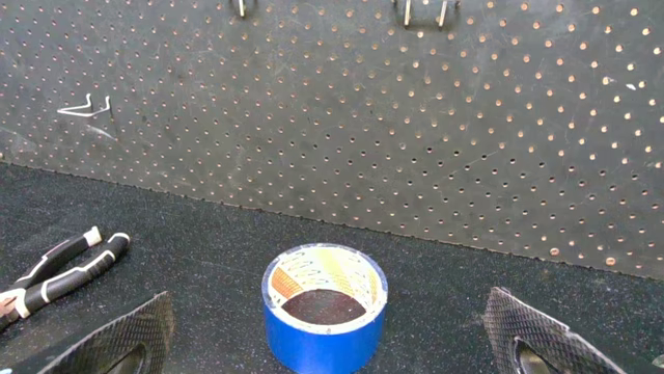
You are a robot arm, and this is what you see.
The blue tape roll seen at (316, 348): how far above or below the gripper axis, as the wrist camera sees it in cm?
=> down 12.2cm
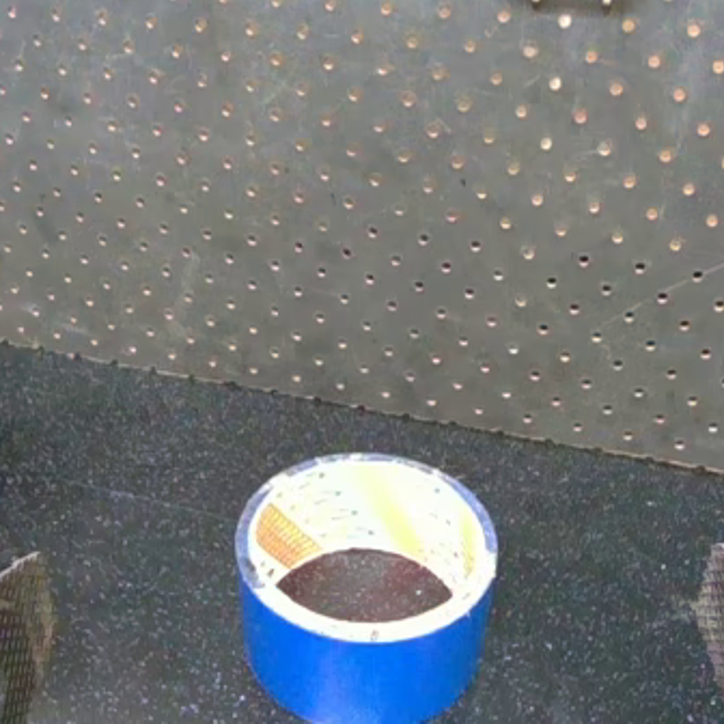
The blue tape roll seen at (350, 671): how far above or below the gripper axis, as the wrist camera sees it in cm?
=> down 12.2cm
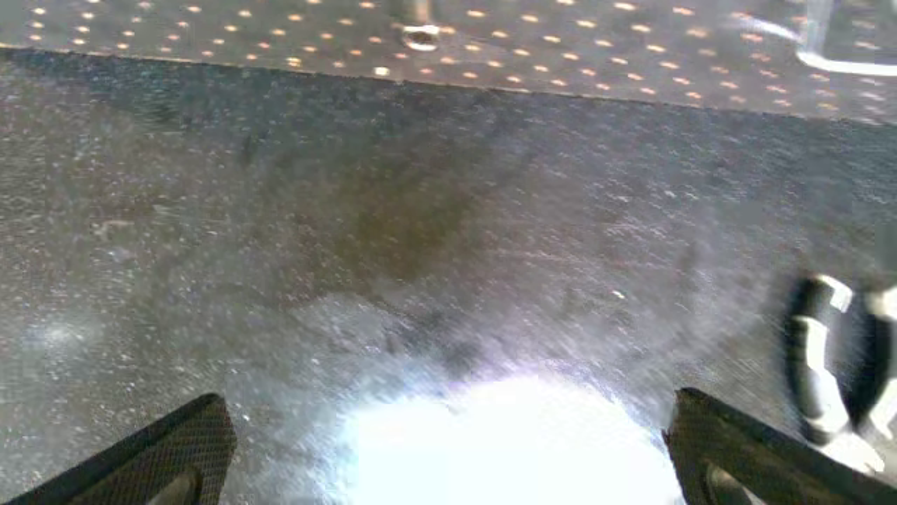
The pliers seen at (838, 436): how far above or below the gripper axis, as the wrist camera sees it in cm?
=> down 12.1cm
